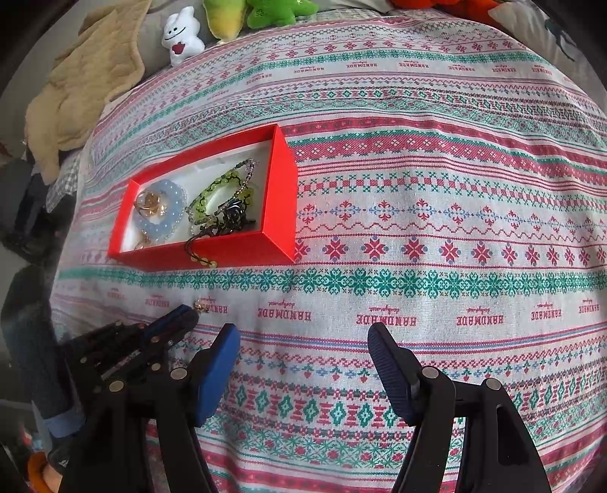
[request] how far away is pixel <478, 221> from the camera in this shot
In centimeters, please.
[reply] Roughly 14.5 cm.
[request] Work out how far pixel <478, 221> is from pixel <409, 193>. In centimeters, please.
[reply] Approximately 6.2 cm.
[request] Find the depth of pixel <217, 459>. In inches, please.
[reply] 5.4 in.
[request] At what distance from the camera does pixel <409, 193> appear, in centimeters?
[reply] 16.3 cm or so.
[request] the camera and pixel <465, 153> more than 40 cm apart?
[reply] no
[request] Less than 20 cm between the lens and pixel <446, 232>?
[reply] yes
